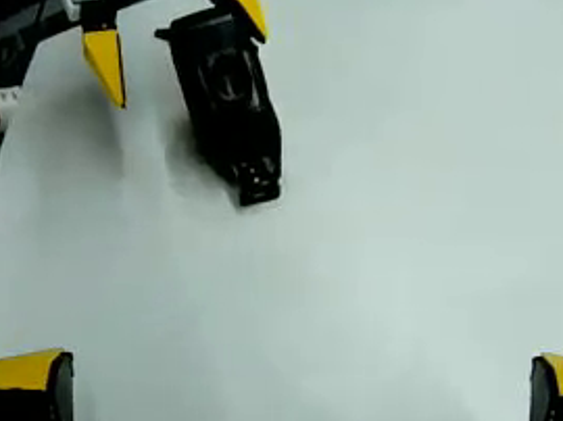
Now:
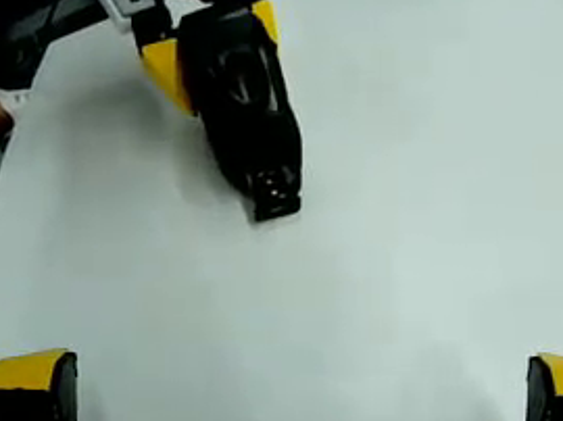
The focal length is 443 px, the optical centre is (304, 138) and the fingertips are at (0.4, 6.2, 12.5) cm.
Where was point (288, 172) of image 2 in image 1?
[269, 162]
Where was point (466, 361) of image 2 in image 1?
[439, 356]
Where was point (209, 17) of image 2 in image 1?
[199, 21]
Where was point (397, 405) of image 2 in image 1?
[374, 404]
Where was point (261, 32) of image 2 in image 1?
[246, 34]
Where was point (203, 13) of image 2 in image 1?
[194, 17]
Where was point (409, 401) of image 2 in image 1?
[386, 400]
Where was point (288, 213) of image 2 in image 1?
[270, 199]
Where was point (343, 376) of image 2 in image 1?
[321, 374]
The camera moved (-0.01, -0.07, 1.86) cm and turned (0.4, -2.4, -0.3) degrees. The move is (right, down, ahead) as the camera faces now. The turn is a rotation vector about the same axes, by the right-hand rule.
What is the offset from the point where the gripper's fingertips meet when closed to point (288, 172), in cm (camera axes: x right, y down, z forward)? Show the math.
Same point in image 1: (269, 162)
Lens distortion: small
Corrected for the turn = (269, 162) rotated by (-0.4, 2.4, 0.3) degrees = (287, 165)
Parallax in y = 165 - 172 = -7 px, too small to triangulate
Estimated depth ≈ 22.7 cm
Right of the camera = (x - centre x) · depth / focal length = (288 - 304) · 22.7 / 443 = -0.8 cm
Down from the camera = (y - centre y) · depth / focal length = (172 - 138) · 22.7 / 443 = 1.7 cm
From the fingertips = (right, down, depth) - fingertips = (-0.8, 1.7, 22.7) - (0.4, 6.2, 12.5) = (-1.2, -4.5, 10.2) cm
Is that point where the fingertips would close? no
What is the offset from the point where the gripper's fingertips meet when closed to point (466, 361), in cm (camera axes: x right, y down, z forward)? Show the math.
Same point in image 1: (439, 356)
Lens distortion: too large to triangulate
Estimated depth ≈ 14.4 cm
Right of the camera ≈ 6.1 cm
Down from the camera ≈ 8.4 cm
From the fingertips = (right, down, depth) - fingertips = (6.1, 8.4, 14.4) - (0.4, 6.2, 12.5) = (5.7, 2.2, 1.9) cm
Is that point where the fingertips would close? no
